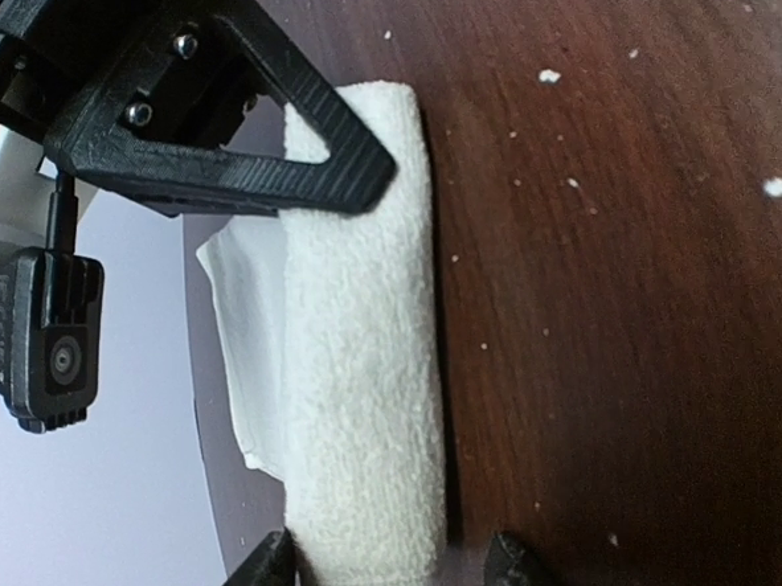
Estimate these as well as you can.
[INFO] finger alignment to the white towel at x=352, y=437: Left by 0.3 inches, up by 1.0 inches.
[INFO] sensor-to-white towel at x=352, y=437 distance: 3.7 inches.
